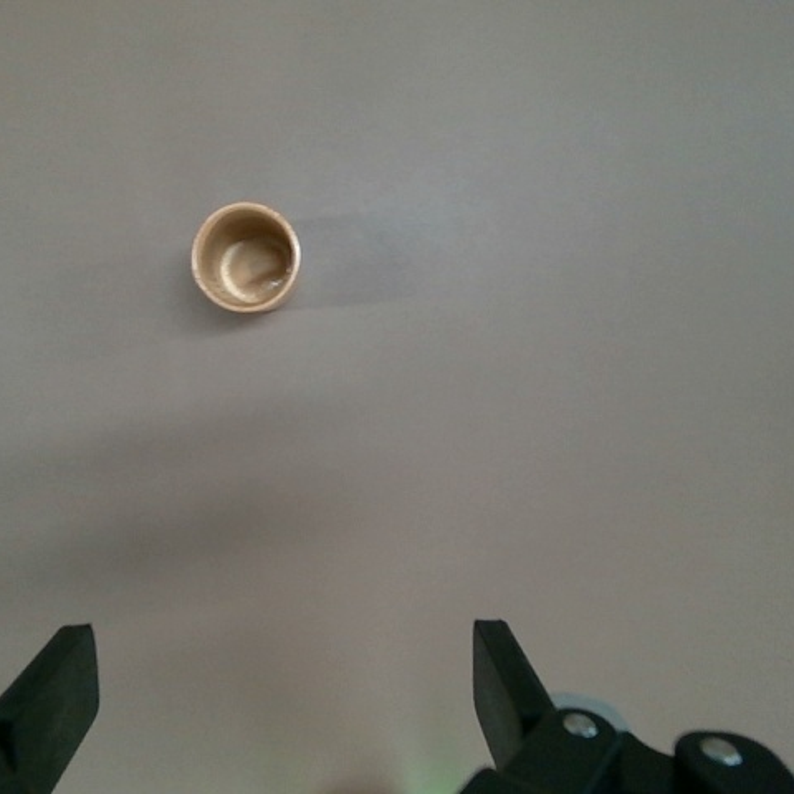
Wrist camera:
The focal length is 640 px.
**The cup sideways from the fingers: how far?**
Left by 2.3 in.

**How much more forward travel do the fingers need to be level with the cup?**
Around 16.4 in.

